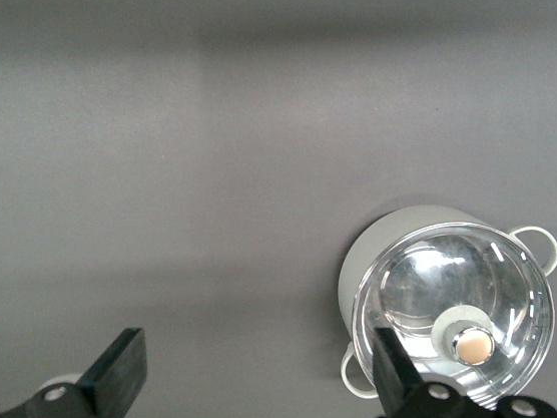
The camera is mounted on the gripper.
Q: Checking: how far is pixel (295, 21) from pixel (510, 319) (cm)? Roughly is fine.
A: Looks like 50 cm.
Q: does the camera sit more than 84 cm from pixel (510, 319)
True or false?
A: False
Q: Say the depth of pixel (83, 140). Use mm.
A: Somewhere near 575 mm.
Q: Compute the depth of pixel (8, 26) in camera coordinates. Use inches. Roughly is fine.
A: 22 in or so.
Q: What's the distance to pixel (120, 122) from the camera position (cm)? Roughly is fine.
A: Its depth is about 57 cm.
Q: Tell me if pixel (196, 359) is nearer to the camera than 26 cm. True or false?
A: False
